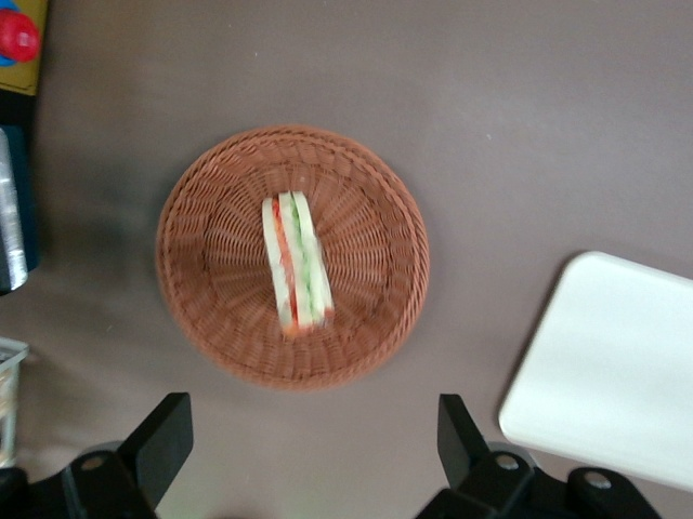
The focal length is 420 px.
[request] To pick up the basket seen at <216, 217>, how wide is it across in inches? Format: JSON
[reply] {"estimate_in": 11.6}
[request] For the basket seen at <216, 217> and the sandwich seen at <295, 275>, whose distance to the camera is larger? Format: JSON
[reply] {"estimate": "basket"}
